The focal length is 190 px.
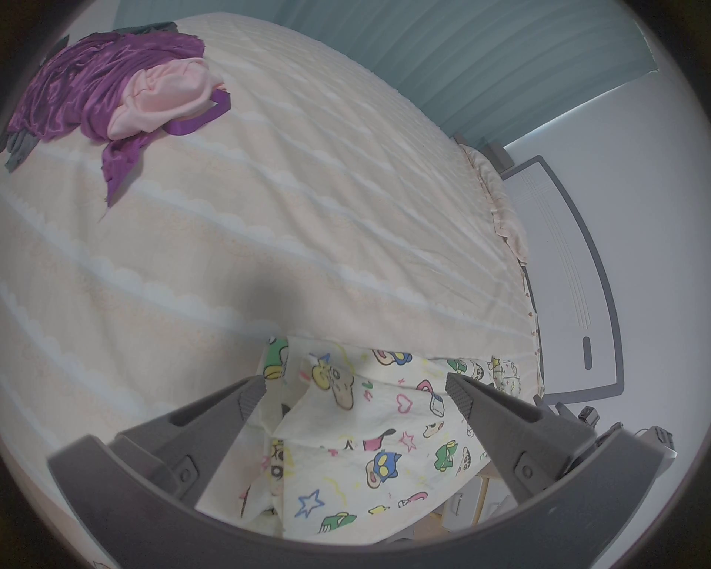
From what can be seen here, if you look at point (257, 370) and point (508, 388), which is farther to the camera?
point (508, 388)

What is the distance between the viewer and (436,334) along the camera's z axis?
25.0 centimetres

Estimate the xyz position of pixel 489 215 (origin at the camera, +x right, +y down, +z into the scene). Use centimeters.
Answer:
(58.0, -29.9, 69.2)

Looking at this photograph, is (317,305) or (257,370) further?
(317,305)

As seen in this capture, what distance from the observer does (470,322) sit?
318 mm

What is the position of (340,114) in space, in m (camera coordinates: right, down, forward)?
(-0.026, -0.319, 0.286)

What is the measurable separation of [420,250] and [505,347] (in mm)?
400

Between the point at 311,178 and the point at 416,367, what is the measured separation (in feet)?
0.81

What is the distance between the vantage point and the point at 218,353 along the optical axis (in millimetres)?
112

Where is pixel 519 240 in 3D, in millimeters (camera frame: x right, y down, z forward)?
(837, -221, 773)

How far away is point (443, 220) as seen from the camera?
369mm

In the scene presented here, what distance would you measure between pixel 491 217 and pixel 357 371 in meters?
0.88

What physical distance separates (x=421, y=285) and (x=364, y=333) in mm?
121

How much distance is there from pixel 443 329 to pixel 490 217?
709 mm

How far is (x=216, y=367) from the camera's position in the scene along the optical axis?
109 millimetres

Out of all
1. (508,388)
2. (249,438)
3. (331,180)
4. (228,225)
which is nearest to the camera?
(249,438)

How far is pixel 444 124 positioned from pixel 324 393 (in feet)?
5.67

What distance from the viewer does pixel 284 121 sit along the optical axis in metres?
0.21

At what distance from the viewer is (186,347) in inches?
3.99

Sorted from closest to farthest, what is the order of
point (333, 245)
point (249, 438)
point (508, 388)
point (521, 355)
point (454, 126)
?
point (249, 438)
point (333, 245)
point (508, 388)
point (521, 355)
point (454, 126)

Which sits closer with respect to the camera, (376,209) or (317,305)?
(317,305)

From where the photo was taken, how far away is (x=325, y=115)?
0.26m

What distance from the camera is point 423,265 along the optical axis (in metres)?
0.28
